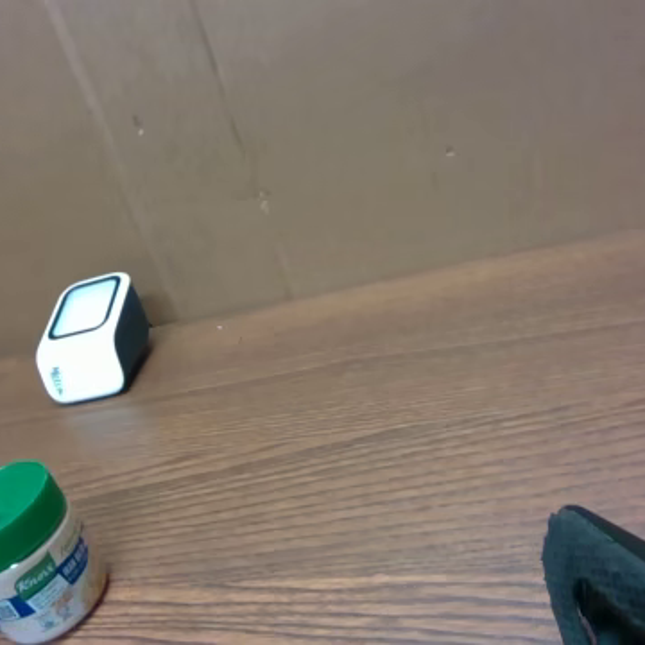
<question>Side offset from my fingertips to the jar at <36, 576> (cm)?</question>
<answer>left 12.4</answer>
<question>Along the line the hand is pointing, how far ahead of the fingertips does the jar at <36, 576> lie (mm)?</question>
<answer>150</answer>
